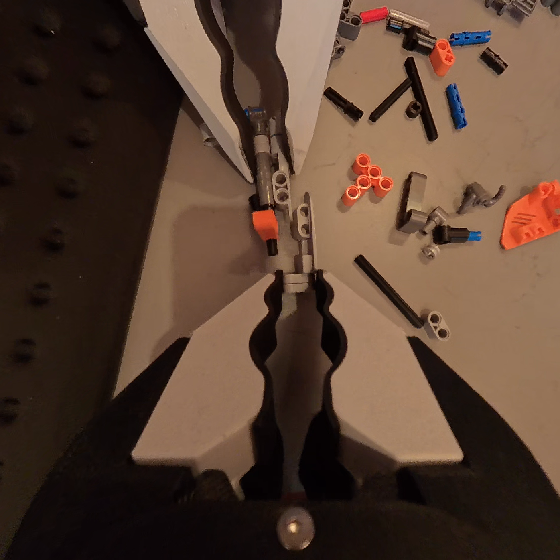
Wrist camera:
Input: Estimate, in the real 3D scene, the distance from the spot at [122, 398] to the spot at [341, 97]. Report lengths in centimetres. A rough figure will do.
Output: Around 17 cm.
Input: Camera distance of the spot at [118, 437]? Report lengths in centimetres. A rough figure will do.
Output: Around 7 cm.
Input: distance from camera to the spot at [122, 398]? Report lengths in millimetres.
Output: Around 75 mm.
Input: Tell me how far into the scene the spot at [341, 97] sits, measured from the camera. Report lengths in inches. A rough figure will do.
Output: Around 7 in.
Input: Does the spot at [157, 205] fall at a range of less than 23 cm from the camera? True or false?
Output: True.
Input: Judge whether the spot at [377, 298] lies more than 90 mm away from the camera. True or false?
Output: True.
